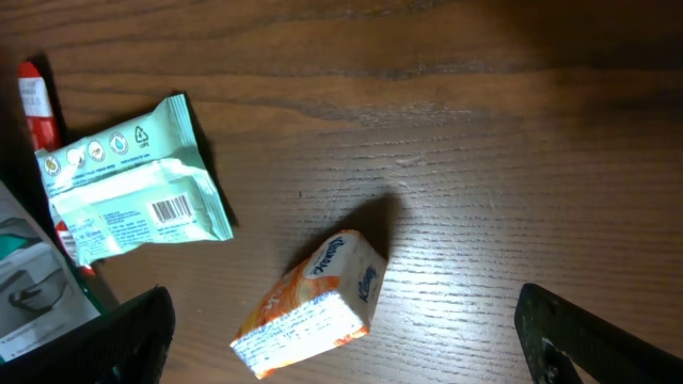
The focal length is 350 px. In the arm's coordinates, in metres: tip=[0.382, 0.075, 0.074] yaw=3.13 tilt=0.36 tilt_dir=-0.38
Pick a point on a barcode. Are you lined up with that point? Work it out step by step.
Barcode: pixel (172, 209)
Where the gripper would land: (396, 213)
Gap right in the image ≈ -0.128 m
Gap up in the image ≈ -0.009 m
Image right, in the arm's axes = (cos(yaw), sin(yaw)) = (cos(3.13), sin(3.13)) = (-1.000, 0.012)
Image up, in the arm's axes = (-sin(yaw), cos(yaw)) = (-0.012, -1.000)
Move = gap right · image right + gap up · image up = -0.128 · (-1.000, 0.012) + (-0.009) · (-0.012, -1.000) = (0.128, 0.007) m
New position = tip + move = (0.382, 0.075) + (0.128, 0.007) = (0.510, 0.082) m
Distance to move = √(0.128² + 0.007²) = 0.128 m
Lined up (within 0.02 m)? 0.128 ≥ 0.02, so no
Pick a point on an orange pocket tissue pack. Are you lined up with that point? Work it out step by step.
Orange pocket tissue pack: pixel (314, 313)
Where the gripper would land: (396, 213)
Gap right in the image ≈ -0.023 m
Gap up in the image ≈ -0.028 m
Image right, in the arm's axes = (cos(yaw), sin(yaw)) = (cos(3.13), sin(3.13)) = (-1.000, 0.012)
Image up, in the arm's axes = (-sin(yaw), cos(yaw)) = (-0.012, -1.000)
Move = gap right · image right + gap up · image up = -0.023 · (-1.000, 0.012) + (-0.028) · (-0.012, -1.000) = (0.023, 0.028) m
New position = tip + move = (0.382, 0.075) + (0.023, 0.028) = (0.405, 0.103) m
Distance to move = √(0.023² + 0.028²) = 0.036 m
Lined up (within 0.02 m)? 0.036 ≥ 0.02, so no
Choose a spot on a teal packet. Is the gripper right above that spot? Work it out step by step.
Teal packet: pixel (131, 190)
Where the gripper would land: (396, 213)
Gap right in the image ≈ -0.154 m
Gap up in the image ≈ 0.000 m
Image right, in the arm's axes = (cos(yaw), sin(yaw)) = (cos(3.13), sin(3.13)) = (-1.000, 0.012)
Image up, in the arm's axes = (-sin(yaw), cos(yaw)) = (-0.012, -1.000)
Move = gap right · image right + gap up · image up = -0.154 · (-1.000, 0.012) + 0.000 · (-0.012, -1.000) = (0.154, -0.002) m
New position = tip + move = (0.382, 0.075) + (0.154, -0.002) = (0.536, 0.073) m
Distance to move = √(0.154² + (-0.002)²) = 0.154 m
Lined up (within 0.02 m)? 0.154 ≥ 0.02, so no
